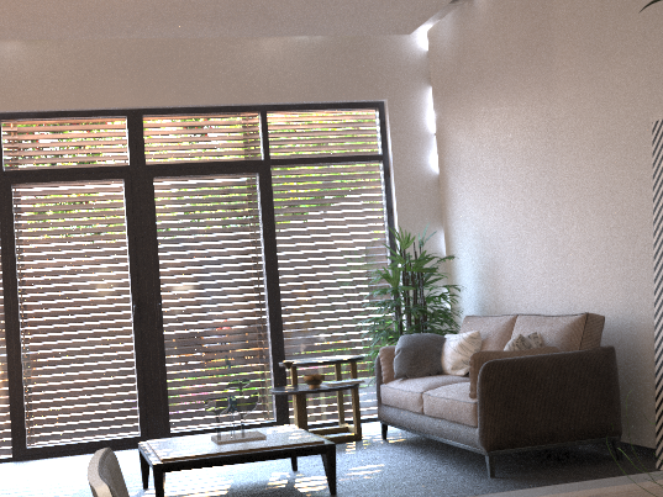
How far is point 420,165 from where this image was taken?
32.9 feet

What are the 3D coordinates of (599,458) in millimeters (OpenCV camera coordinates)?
(1678, 1312, 6853)

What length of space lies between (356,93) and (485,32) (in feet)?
5.12

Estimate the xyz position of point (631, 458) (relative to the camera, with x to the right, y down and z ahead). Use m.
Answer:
(1.85, 1.29, 6.75)

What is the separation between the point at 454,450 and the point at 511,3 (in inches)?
133

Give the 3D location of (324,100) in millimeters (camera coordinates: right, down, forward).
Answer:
(-66, -1338, 9831)

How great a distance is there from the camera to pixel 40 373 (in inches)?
364

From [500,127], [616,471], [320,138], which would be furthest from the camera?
[320,138]

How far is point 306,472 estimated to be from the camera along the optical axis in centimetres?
722

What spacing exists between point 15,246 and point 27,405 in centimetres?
134

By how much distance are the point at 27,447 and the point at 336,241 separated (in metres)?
3.19

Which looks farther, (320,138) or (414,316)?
(320,138)

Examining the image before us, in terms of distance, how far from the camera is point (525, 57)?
810cm

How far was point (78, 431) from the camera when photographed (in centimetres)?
930

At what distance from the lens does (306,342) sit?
32.2 feet

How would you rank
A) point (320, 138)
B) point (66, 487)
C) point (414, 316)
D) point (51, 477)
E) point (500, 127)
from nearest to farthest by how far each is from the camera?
point (66, 487) < point (51, 477) < point (500, 127) < point (414, 316) < point (320, 138)

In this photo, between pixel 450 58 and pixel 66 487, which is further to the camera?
pixel 450 58

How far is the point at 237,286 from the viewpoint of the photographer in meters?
9.71

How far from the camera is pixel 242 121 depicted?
9815mm

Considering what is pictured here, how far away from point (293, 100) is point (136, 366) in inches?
107

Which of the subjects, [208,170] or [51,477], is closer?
[51,477]

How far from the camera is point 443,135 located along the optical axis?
9.86m

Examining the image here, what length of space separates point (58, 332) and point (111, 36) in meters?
2.53
